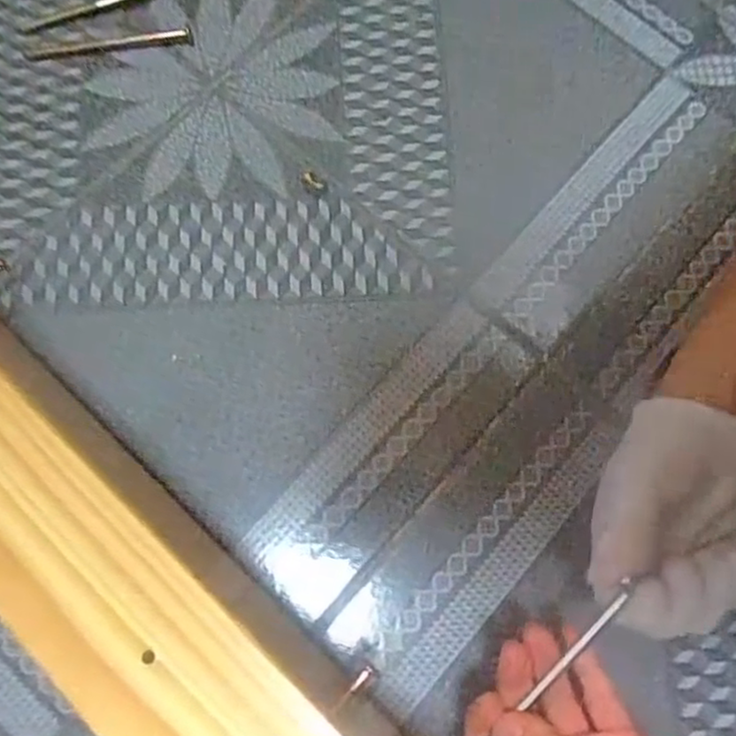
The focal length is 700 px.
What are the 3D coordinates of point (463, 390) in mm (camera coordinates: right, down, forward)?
(61, 14, 449)

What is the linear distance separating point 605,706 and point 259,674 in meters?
0.174

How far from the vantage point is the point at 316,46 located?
0.507m

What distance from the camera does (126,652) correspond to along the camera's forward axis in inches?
11.14

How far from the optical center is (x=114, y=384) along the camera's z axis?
44.1 centimetres

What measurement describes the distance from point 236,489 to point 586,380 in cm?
23.0

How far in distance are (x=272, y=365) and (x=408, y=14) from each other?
10.97 inches

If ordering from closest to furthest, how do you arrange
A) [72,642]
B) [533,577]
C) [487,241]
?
[72,642], [533,577], [487,241]

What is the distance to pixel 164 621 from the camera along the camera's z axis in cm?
28.6

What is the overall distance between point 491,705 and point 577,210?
316 millimetres

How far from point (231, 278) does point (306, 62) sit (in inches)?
6.79

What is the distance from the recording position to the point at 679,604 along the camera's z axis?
0.337m

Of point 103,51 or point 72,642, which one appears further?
point 103,51

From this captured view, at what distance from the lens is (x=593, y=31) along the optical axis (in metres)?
0.514

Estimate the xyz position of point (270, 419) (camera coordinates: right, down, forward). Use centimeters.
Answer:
(-6.1, 3.2, 43.9)

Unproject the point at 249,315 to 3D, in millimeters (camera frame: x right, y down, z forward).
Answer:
(-76, -34, 454)

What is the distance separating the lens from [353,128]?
1.607ft

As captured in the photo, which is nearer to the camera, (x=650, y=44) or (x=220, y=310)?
(x=220, y=310)

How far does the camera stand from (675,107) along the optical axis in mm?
499

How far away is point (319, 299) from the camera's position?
0.459 metres

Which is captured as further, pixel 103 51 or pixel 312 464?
pixel 103 51

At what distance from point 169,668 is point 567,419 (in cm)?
27.6

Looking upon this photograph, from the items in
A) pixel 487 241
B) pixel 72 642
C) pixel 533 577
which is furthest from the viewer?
pixel 487 241
